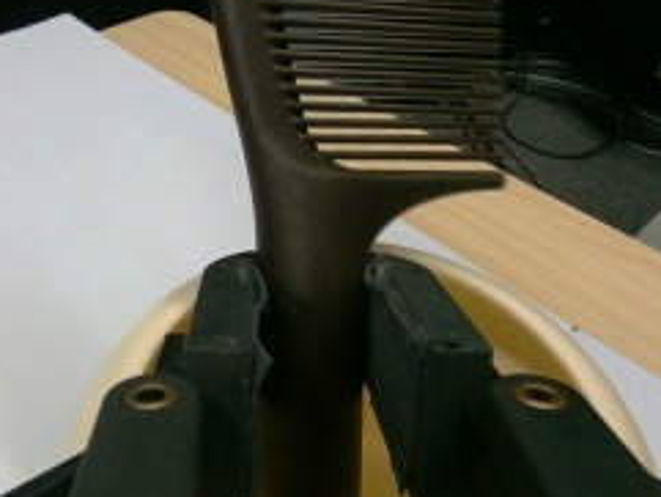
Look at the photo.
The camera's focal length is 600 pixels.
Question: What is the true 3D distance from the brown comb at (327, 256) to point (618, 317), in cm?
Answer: Approximately 23.1cm

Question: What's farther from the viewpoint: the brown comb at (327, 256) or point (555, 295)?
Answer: Point (555, 295)

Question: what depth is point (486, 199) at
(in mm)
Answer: Approximately 334mm

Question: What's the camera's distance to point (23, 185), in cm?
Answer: Approximately 28.5cm

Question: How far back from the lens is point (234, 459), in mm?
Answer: Approximately 75mm

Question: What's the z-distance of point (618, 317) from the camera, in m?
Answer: Approximately 0.283m

